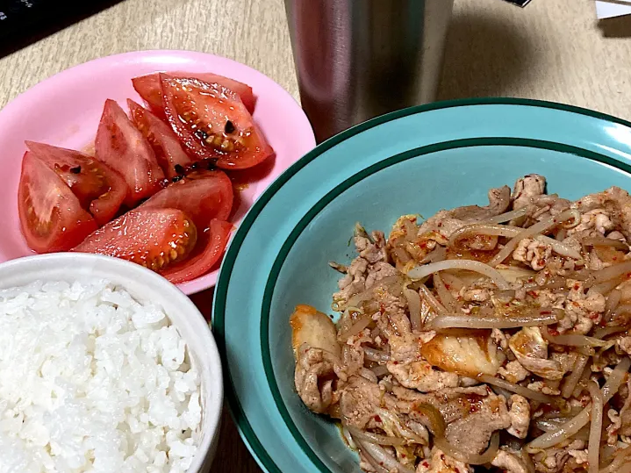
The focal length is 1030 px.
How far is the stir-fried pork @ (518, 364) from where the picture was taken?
I'd say 41.4 cm.
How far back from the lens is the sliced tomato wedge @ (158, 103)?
About 51.5 cm.
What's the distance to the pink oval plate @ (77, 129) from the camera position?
52.1 cm or so.
